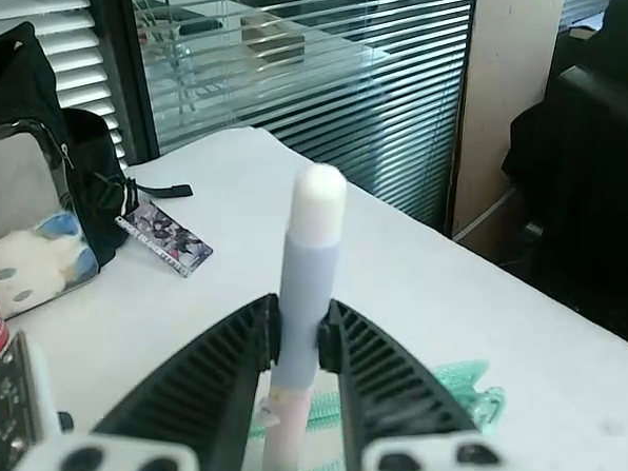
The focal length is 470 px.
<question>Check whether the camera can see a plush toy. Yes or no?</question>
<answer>yes</answer>
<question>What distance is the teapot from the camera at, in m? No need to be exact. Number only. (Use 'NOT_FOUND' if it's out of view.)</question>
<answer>NOT_FOUND</answer>
